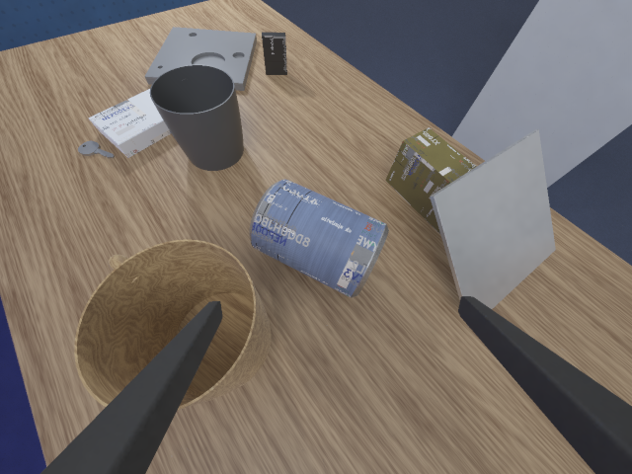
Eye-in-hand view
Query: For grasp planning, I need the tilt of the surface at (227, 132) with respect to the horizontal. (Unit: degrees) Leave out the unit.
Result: 87
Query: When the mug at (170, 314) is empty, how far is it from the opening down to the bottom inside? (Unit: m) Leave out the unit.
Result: 0.104
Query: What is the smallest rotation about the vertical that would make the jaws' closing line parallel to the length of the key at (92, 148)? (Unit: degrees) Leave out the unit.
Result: 23
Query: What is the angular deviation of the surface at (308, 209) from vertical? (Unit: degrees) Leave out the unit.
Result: 90
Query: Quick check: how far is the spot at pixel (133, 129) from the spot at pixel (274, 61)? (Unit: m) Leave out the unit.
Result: 0.231
